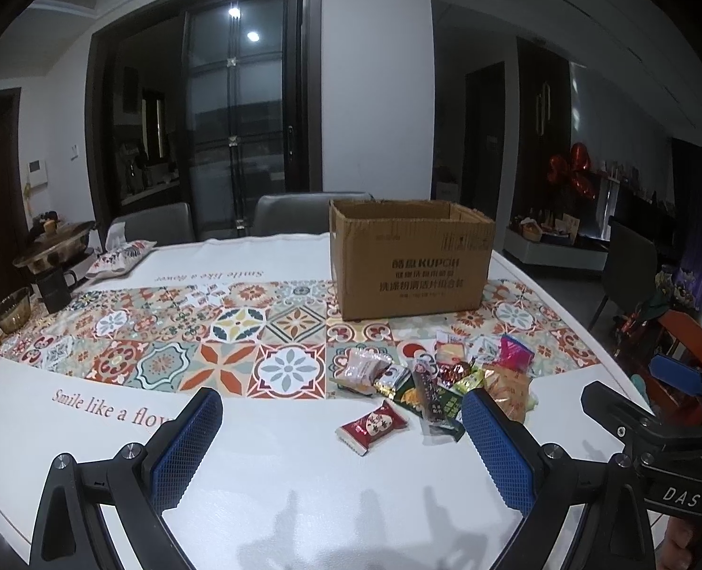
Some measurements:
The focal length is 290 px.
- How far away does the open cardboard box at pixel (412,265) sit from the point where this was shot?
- About 397mm
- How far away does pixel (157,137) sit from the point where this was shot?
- About 2802mm
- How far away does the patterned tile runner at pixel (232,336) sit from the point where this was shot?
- About 391mm
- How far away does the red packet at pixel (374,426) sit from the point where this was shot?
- About 243mm
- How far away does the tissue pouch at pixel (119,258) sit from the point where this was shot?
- About 580mm
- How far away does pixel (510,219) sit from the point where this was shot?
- About 2418mm
